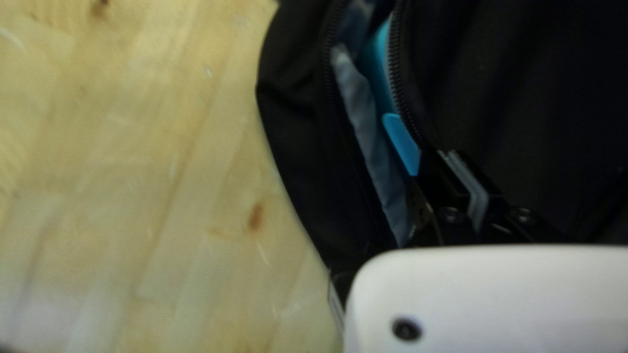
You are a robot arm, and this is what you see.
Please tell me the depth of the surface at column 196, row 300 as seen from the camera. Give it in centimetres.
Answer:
25.0 centimetres
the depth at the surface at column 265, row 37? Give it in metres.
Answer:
0.248 metres
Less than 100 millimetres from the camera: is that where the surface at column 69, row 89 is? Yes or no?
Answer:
no
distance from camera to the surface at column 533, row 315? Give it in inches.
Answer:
2.6 inches
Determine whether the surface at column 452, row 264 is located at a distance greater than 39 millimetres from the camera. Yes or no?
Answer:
yes
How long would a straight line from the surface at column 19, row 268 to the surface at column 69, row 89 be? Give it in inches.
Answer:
4.3 inches
